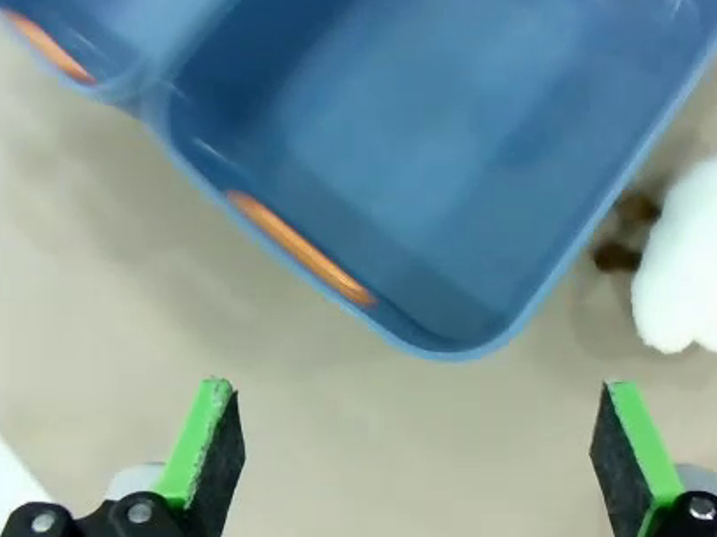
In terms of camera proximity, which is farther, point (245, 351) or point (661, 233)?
point (245, 351)

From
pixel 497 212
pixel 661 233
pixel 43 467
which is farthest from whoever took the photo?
pixel 43 467

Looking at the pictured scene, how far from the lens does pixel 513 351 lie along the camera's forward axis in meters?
0.334

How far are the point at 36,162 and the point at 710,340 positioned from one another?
43.2 centimetres

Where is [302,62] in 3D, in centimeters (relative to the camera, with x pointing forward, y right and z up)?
(36.6, -3.5, 12.2)

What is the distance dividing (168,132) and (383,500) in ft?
0.730

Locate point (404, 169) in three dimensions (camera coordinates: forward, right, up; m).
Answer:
(0.350, 0.025, 0.055)

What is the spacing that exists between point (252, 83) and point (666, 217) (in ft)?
0.779

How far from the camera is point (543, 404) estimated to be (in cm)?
32.8

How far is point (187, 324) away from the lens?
14.47 inches

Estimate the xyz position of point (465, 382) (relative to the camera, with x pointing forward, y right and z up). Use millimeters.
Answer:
(337, 57, -62)

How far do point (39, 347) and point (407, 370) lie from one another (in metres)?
0.240

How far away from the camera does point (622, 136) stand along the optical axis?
32.9cm

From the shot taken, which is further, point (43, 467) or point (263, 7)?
point (43, 467)

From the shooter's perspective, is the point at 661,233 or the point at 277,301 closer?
the point at 661,233

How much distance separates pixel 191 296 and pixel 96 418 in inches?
4.02

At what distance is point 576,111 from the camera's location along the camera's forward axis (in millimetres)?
337

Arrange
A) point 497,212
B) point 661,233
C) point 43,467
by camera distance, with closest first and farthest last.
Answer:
1. point 661,233
2. point 497,212
3. point 43,467

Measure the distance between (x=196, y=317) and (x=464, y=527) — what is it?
0.633 ft

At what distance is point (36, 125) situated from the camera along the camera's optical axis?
0.403m

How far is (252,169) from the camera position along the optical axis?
0.366 meters

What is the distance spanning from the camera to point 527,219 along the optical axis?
334 millimetres

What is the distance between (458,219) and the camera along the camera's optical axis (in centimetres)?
34.1
